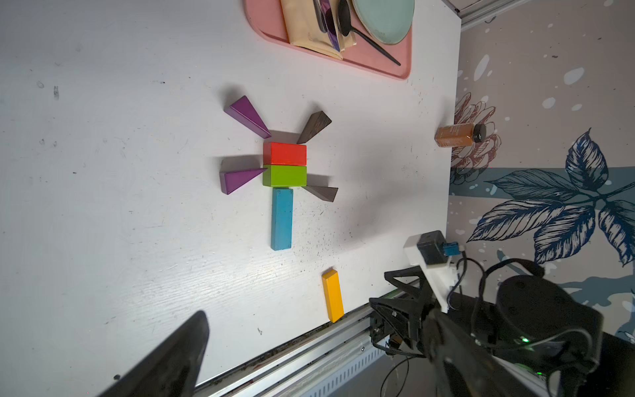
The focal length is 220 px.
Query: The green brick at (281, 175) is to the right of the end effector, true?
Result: No
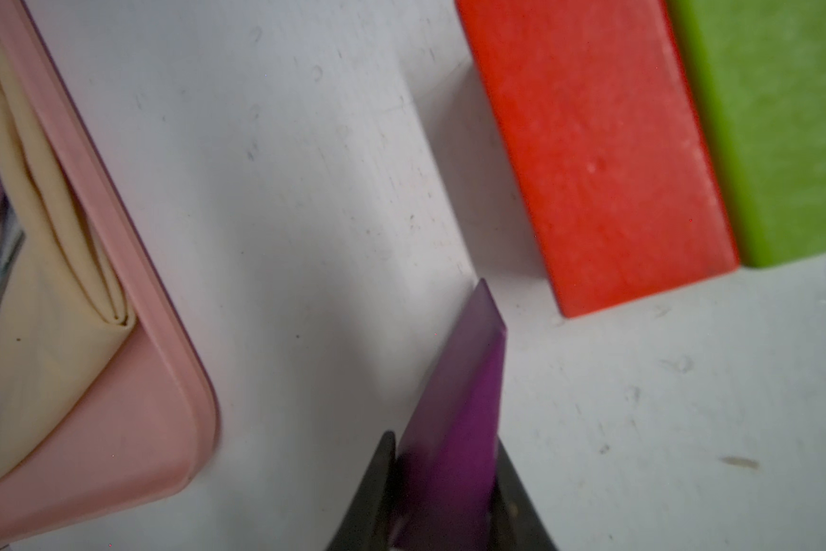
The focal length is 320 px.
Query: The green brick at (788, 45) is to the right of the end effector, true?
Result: Yes
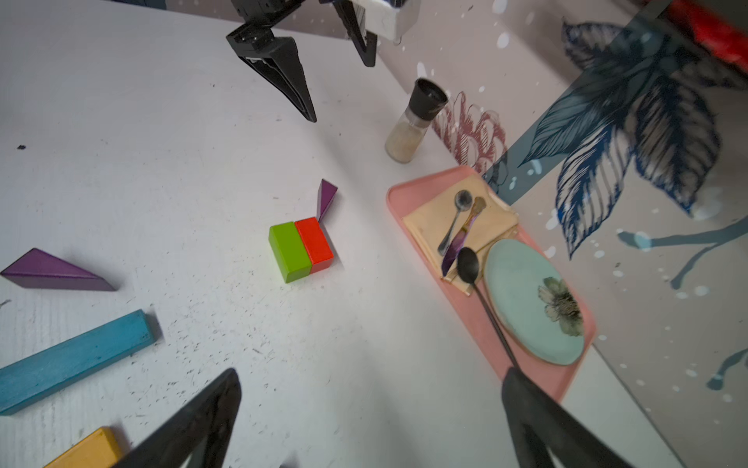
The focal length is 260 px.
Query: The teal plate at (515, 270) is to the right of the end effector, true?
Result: Yes
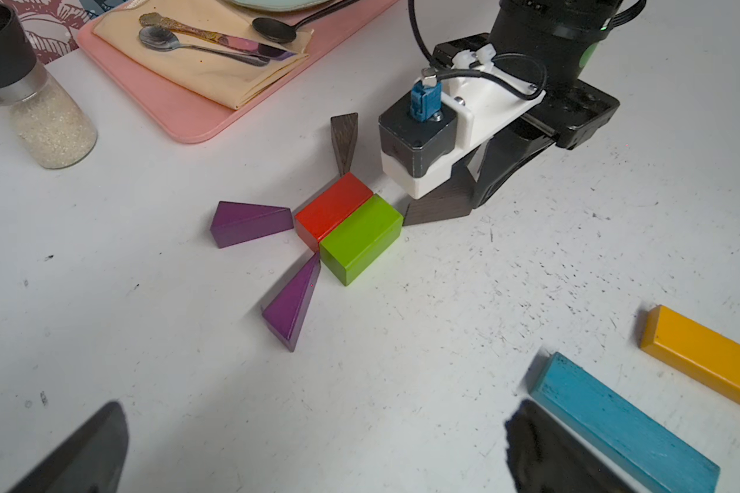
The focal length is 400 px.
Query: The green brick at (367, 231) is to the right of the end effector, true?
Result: Yes
